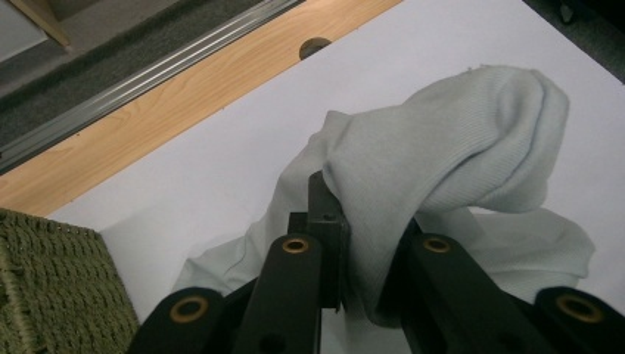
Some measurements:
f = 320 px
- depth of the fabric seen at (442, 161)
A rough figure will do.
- 3 in
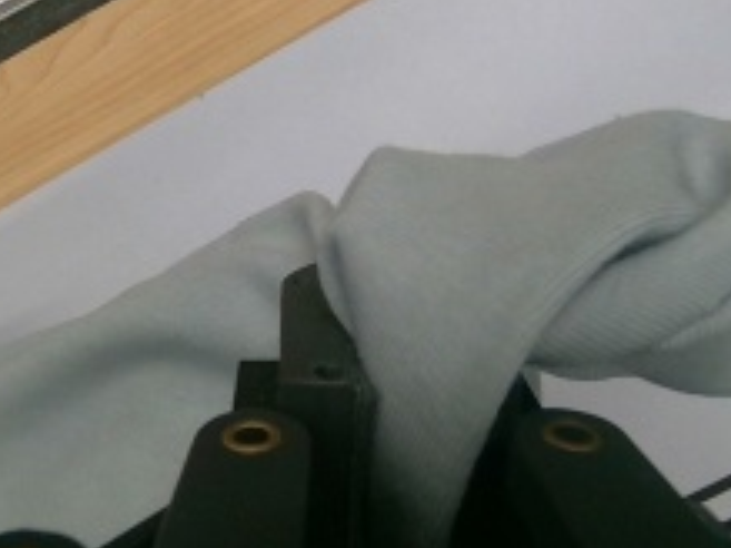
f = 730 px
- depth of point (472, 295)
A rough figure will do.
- 3 in
